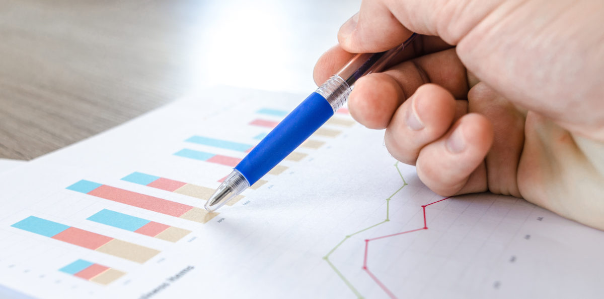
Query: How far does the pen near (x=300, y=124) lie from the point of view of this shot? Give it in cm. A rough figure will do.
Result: about 28 cm
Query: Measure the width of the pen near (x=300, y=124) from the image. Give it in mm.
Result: about 10 mm
